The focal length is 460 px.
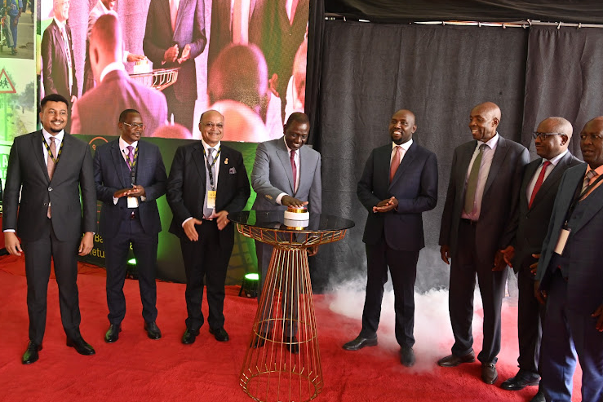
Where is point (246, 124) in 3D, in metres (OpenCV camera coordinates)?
(-0.65, -0.91, 5.51)

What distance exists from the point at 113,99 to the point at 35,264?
3010 millimetres

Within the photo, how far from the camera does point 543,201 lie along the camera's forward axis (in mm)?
3058

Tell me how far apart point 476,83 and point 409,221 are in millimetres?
2334

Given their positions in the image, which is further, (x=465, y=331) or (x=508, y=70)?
(x=508, y=70)

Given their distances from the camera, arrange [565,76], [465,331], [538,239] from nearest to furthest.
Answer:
[538,239] → [465,331] → [565,76]

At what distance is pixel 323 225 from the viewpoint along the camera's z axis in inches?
118

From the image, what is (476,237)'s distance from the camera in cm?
342

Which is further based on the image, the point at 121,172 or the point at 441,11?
the point at 441,11

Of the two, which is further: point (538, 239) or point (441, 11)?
point (441, 11)

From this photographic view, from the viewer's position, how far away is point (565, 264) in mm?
2640

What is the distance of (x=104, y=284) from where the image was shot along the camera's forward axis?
18.0 ft

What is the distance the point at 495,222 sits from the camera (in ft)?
11.0

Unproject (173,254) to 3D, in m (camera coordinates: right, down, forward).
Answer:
(-1.62, 0.67, 5.85)

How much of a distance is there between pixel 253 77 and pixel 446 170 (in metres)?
2.47

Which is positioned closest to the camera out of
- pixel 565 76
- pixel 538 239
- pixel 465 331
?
pixel 538 239

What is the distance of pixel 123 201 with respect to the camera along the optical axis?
149 inches

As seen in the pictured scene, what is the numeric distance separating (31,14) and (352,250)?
5.24 metres

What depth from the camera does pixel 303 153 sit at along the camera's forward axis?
3.84 metres

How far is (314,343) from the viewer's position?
3595 millimetres

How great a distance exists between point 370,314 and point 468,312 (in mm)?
788

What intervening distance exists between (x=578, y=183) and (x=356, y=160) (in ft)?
9.38

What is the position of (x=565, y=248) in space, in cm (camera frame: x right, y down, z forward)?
(151, 27, 266)
